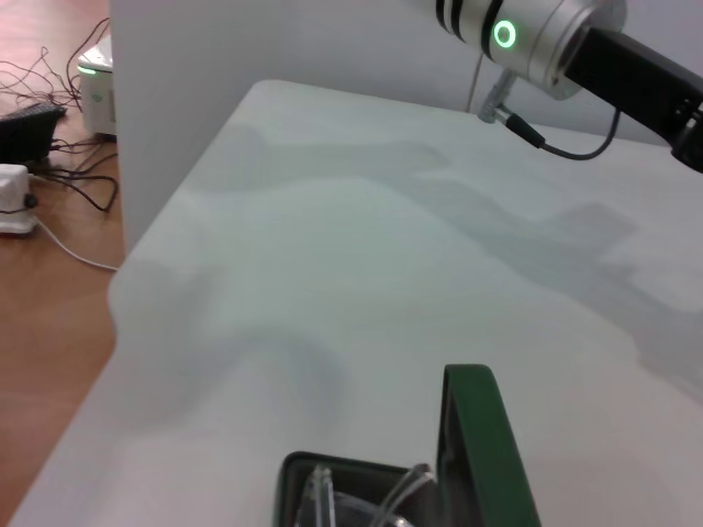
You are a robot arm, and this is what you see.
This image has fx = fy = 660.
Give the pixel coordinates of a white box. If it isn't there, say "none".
column 13, row 200
